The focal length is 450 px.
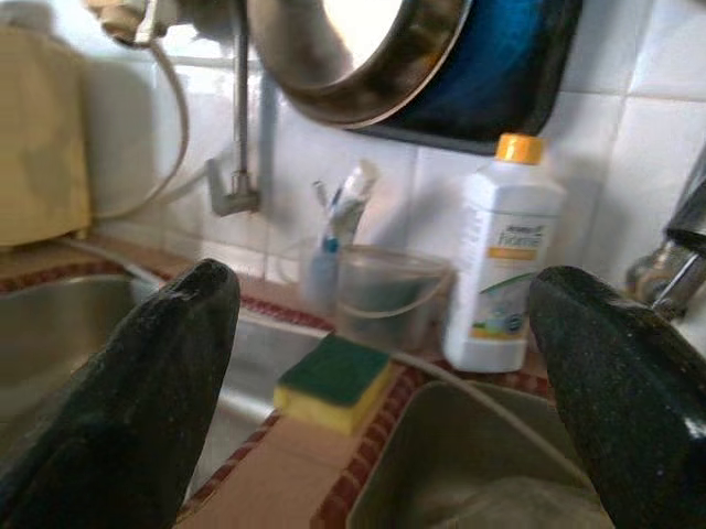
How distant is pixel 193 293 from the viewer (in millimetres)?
80

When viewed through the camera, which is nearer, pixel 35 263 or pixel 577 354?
pixel 577 354

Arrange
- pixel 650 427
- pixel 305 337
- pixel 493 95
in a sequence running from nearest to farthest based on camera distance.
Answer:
pixel 650 427 < pixel 493 95 < pixel 305 337

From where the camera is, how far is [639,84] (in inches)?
16.24

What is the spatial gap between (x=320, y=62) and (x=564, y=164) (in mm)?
268

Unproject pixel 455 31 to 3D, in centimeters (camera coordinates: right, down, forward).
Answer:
(9.0, -20.0, 39.0)

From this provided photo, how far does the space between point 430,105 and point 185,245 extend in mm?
427

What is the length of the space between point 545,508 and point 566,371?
0.373 metres

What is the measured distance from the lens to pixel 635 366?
0.213ft

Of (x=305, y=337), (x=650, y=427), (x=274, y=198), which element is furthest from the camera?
(x=274, y=198)

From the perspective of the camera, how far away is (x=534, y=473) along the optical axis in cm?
42.2

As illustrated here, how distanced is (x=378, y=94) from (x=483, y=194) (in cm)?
14.8

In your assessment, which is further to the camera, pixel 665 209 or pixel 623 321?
pixel 665 209

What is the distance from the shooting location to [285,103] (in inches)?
21.82

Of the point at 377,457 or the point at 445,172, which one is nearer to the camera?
the point at 377,457

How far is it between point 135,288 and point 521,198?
508 mm

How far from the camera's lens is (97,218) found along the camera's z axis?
28.41 inches

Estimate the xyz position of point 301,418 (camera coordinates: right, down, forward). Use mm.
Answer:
(-40, 125, 347)

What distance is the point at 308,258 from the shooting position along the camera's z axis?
522mm

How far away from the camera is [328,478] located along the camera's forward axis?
0.966 ft

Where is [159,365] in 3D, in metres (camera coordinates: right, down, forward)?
(-0.028, 0.015, 0.064)

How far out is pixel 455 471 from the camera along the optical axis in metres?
0.450

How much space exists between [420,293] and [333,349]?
3.98 inches
